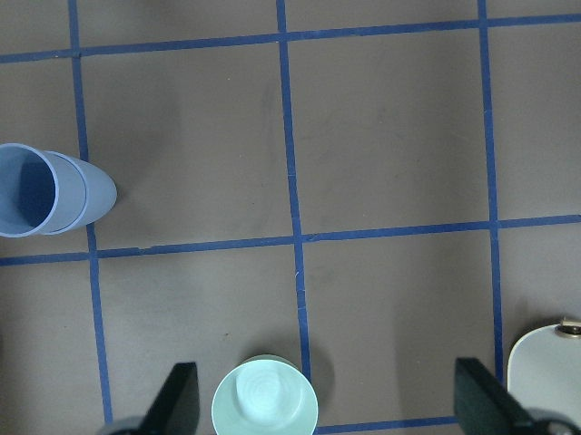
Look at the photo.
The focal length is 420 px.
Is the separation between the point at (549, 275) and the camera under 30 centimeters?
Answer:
No.
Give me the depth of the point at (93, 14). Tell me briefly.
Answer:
48.8 centimeters.
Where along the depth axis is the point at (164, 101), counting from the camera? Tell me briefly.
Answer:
Estimated at 49.6 centimeters.
